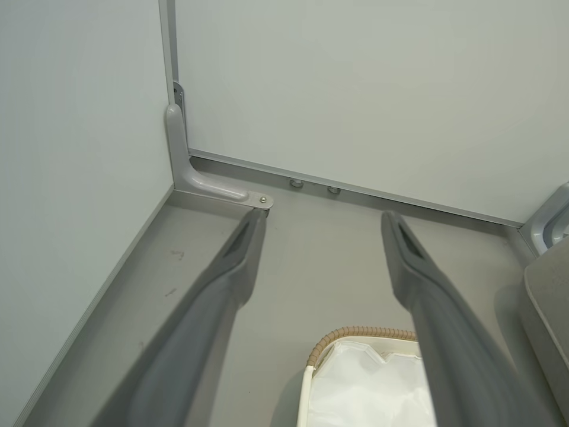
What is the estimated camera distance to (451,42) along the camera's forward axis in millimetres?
487

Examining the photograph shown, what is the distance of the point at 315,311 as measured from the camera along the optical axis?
0.570m

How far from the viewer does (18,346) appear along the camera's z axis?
0.317 metres

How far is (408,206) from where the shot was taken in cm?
85.0

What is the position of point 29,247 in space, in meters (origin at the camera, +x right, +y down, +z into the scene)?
(-0.253, 0.034, 0.305)

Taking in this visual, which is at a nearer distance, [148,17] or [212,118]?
[148,17]

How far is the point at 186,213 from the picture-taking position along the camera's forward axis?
70.0 cm

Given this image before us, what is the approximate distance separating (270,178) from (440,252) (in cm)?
51.0

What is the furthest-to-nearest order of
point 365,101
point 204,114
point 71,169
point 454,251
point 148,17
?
point 454,251
point 204,114
point 365,101
point 148,17
point 71,169

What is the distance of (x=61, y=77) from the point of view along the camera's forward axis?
0.949ft

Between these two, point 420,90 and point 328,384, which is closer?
point 328,384

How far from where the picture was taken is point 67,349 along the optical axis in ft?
1.319

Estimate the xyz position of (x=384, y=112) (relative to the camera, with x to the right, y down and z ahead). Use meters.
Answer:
(0.217, -0.219, 0.599)

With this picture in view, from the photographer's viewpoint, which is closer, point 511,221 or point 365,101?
point 365,101

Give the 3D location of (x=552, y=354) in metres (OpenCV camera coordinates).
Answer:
(0.482, 0.258, 0.463)

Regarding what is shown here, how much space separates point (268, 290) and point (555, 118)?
71.7cm

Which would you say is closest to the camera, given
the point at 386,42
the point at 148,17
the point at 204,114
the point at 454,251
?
the point at 148,17

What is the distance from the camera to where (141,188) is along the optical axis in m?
0.504

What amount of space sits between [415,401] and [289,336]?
22.6 cm

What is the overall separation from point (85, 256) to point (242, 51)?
440 millimetres

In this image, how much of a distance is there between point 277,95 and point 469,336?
24.29 inches

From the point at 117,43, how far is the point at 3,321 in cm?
32.0

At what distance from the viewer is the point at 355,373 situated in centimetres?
41.5
